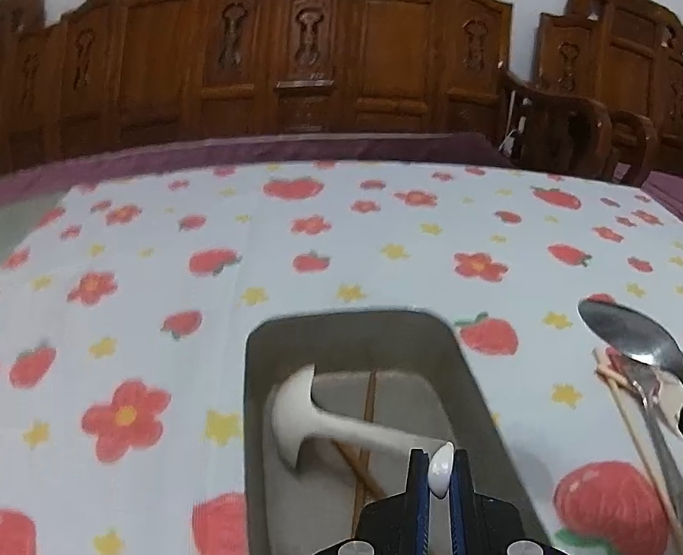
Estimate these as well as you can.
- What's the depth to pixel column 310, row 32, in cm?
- 117.5 cm.
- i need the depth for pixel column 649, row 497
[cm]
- 20.7 cm.
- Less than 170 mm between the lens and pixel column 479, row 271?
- No.
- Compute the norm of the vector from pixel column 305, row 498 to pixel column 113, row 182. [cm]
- 61.7 cm.
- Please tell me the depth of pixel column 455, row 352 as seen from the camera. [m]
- 0.254 m.
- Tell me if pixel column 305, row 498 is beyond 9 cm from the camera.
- Yes.
